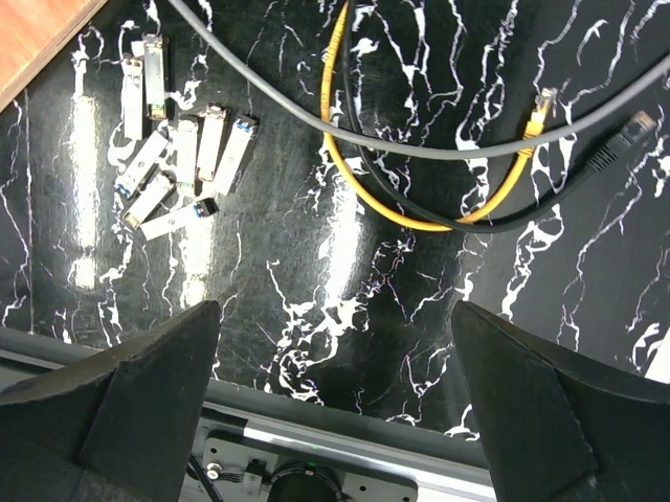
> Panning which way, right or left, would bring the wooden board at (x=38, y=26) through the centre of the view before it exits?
left
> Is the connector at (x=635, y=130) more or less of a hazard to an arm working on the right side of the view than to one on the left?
more
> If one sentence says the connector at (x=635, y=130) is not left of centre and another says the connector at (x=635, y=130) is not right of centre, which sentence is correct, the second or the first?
the first
